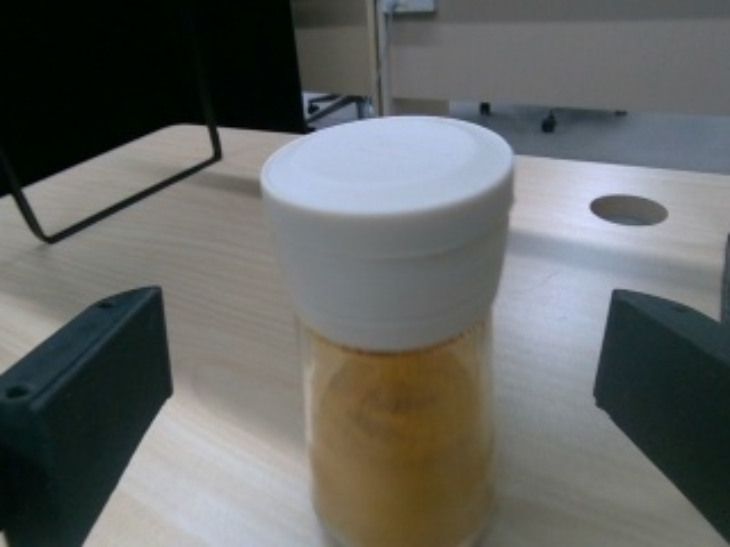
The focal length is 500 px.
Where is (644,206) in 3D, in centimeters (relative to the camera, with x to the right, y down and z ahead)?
(21.9, -5.3, 40.2)

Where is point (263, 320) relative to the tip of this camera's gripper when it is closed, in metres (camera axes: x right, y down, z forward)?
(-0.067, 0.023, 0.198)

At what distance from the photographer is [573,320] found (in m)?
0.291

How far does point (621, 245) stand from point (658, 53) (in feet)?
4.303

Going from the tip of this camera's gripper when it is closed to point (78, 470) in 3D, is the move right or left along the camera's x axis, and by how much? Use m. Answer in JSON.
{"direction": "left", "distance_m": 0.042}

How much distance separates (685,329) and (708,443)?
0.018m

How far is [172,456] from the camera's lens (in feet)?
0.756

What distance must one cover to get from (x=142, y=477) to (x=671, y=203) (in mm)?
406

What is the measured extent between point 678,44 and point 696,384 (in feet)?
5.228

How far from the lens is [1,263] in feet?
1.287

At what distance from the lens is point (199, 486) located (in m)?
0.217

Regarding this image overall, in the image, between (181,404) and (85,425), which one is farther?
(181,404)

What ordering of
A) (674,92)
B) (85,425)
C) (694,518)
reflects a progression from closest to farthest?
(85,425)
(694,518)
(674,92)

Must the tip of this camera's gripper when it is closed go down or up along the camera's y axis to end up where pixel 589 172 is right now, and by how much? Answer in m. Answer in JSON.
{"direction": "up", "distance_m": 0.097}

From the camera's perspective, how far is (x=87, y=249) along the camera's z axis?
1.315 feet

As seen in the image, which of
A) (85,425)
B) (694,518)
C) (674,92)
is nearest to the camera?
(85,425)

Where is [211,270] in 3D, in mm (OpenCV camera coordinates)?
(-114, -3, 361)

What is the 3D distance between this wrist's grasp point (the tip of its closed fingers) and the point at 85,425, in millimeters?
63

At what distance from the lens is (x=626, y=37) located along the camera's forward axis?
1381mm

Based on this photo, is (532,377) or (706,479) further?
(532,377)

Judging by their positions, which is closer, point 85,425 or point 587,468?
point 85,425

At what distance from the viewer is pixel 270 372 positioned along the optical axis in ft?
0.897

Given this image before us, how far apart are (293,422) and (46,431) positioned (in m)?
0.192

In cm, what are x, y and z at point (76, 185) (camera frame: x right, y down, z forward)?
(-31.3, -9.5, 51.8)

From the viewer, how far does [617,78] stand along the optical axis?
144.4 cm

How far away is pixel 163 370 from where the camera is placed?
9.4 cm

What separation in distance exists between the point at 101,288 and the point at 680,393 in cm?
36.4
